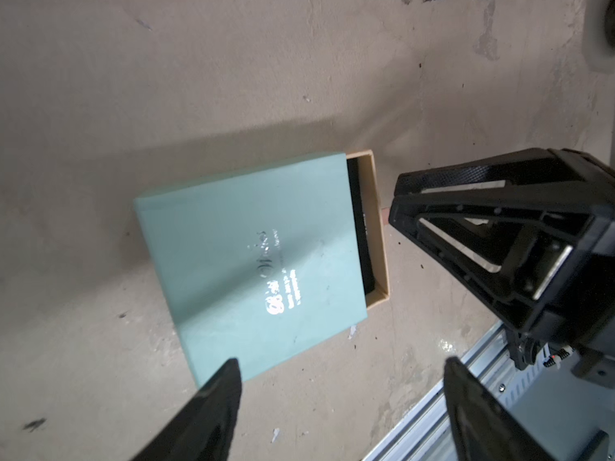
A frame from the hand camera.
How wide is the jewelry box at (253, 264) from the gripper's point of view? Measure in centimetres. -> 11.3 cm
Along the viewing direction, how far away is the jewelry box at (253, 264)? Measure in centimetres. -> 12.2 cm
